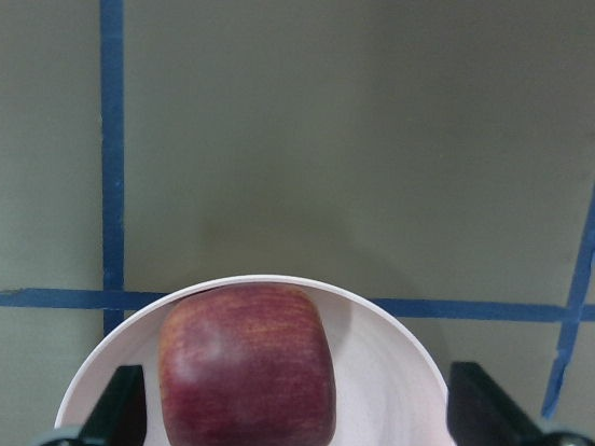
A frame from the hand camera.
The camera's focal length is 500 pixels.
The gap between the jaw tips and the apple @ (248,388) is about 26 mm.
